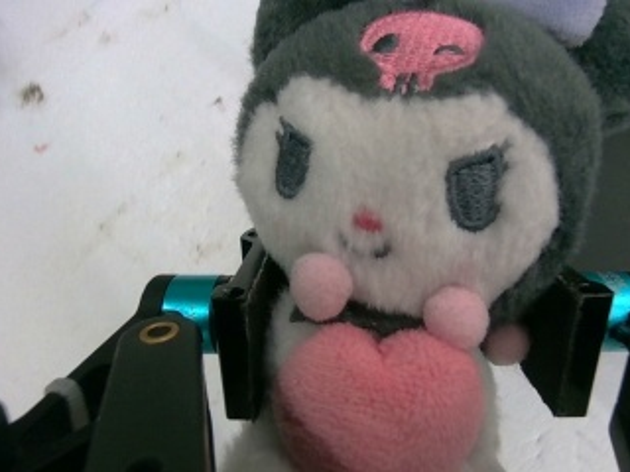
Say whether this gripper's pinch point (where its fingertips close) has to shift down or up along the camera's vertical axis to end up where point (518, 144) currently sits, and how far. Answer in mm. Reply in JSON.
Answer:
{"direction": "up", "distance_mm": 18}

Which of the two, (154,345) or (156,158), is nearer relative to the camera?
(154,345)

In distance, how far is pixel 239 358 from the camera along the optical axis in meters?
0.074

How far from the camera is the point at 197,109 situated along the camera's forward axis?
31.6 cm

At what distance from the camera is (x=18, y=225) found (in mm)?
305

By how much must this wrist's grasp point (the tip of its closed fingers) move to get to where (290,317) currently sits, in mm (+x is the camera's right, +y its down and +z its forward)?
(-21, 8, -36)

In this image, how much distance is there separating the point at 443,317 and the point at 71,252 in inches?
11.41

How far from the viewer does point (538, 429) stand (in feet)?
0.674

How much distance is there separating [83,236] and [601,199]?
1.070ft

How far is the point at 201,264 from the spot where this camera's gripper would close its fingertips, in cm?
18.1

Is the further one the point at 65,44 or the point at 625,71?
the point at 65,44

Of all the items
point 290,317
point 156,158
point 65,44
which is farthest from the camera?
point 65,44

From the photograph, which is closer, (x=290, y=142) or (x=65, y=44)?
(x=290, y=142)

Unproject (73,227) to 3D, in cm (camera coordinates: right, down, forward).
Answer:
(-16.1, -0.6, 29.7)

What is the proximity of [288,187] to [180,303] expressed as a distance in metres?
0.030

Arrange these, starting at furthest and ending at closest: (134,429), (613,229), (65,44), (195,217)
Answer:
(65,44)
(195,217)
(613,229)
(134,429)

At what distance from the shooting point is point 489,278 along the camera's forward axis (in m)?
0.062

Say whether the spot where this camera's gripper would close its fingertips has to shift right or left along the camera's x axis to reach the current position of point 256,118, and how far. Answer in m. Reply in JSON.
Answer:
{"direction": "left", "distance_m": 0.026}

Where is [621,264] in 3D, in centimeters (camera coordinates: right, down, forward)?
(17.0, 1.6, 22.5)

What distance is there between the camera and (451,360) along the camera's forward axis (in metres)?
0.060

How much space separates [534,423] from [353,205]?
0.205 meters

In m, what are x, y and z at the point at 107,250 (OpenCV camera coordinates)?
(-0.134, 0.010, 0.286)

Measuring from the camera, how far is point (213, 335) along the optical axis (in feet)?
0.249

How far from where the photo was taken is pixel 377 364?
0.060 m

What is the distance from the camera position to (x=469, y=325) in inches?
2.35

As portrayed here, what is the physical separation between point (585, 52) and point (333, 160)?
1.72 inches

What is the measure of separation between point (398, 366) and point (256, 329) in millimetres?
27
